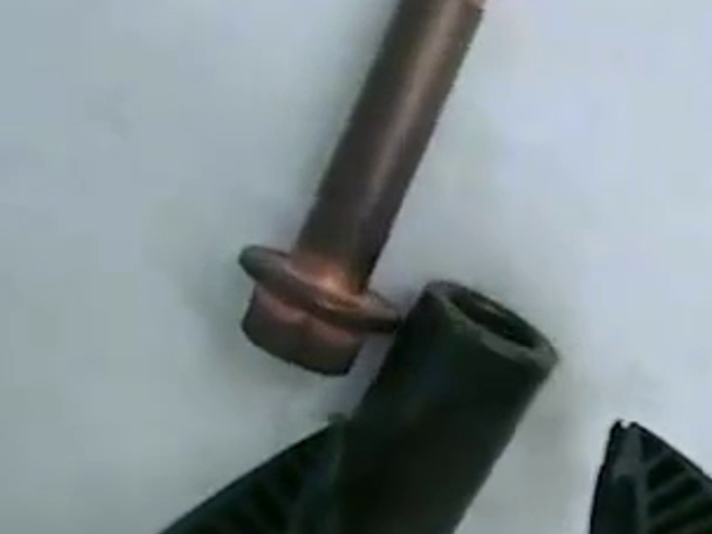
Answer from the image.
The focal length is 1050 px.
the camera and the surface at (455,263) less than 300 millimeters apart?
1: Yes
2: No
1
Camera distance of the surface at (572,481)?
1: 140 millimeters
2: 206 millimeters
1
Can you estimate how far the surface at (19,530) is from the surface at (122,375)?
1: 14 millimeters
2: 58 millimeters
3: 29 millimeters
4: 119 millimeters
3
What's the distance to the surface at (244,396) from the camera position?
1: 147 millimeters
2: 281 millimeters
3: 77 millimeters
1
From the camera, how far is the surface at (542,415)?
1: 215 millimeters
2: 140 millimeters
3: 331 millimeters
2
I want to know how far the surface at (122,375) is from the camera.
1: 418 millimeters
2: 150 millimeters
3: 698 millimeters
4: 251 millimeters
2
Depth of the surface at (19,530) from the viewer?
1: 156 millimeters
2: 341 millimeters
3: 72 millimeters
1
